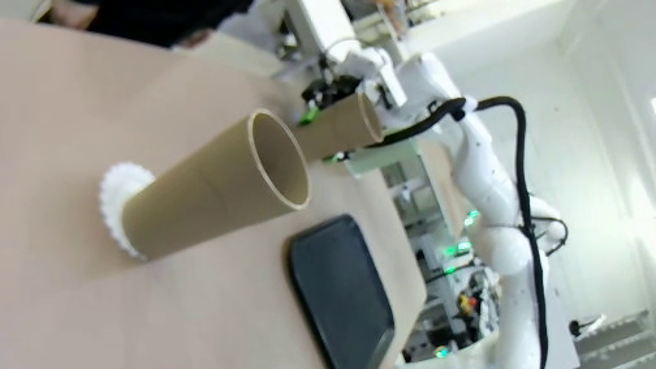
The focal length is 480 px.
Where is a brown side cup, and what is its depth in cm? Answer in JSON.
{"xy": [246, 177], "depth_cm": 33.7}
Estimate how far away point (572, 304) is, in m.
5.181
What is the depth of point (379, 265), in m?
1.041
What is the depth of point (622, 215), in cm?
490.5
